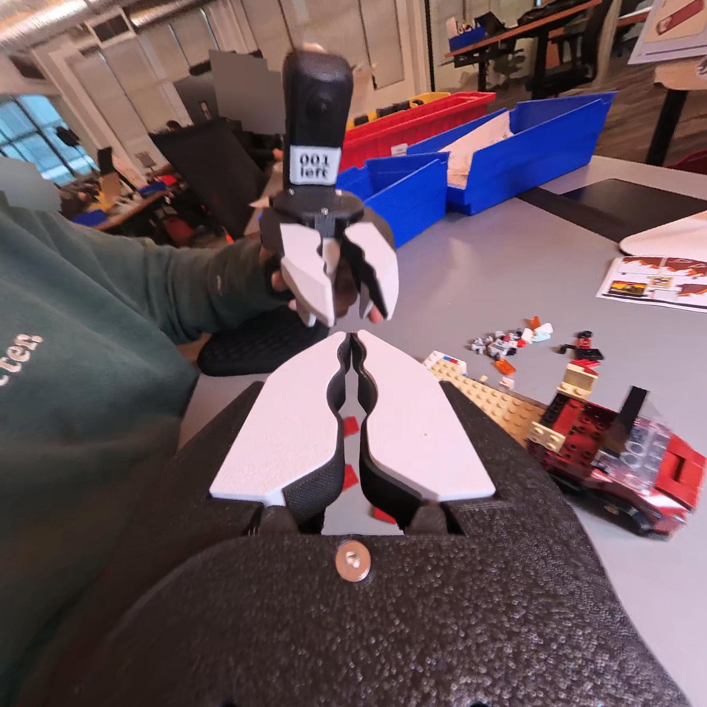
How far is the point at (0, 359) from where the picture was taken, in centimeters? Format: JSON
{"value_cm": 20.1}

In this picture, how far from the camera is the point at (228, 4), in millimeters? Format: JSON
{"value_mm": 4592}

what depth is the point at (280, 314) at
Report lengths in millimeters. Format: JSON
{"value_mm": 425}

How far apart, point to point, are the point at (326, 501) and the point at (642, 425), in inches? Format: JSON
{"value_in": 7.5}

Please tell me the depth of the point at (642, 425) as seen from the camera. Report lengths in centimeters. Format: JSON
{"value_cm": 16.5}

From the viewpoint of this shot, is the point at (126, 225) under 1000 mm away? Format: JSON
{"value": false}

